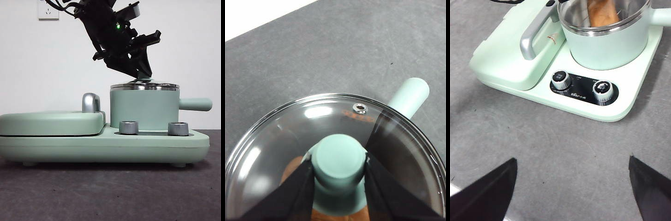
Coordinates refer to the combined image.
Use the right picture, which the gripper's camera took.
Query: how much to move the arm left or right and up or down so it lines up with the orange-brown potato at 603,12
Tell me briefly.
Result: Jog 0.053 meters to the right and 0.100 meters up.
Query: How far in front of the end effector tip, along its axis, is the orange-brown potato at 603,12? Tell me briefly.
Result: Something like 0.292 meters.
